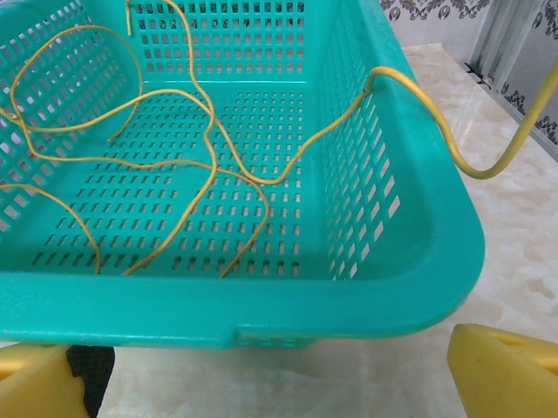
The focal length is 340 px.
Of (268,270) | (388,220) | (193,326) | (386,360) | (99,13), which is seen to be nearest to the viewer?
(193,326)

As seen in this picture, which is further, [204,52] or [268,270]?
[204,52]

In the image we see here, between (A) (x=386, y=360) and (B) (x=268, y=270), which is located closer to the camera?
(A) (x=386, y=360)

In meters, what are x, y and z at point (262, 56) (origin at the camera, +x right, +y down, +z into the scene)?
(-0.017, -0.159, 0.347)

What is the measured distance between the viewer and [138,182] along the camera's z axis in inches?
10.21

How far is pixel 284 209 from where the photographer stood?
239 mm

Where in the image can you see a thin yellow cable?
(406, 81)

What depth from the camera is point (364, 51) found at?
0.20 metres

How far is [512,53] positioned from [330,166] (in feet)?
1.13

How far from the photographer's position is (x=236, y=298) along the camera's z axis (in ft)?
0.26

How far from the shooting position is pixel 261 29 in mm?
333

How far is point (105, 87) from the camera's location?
0.32m

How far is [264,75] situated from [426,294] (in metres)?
0.33

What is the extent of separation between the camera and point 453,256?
0.08m

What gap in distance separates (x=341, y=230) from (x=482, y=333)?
0.10 m

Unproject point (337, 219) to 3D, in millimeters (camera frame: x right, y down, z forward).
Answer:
(33, 3, 191)

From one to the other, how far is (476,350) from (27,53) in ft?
1.03

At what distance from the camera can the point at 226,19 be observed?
331 millimetres
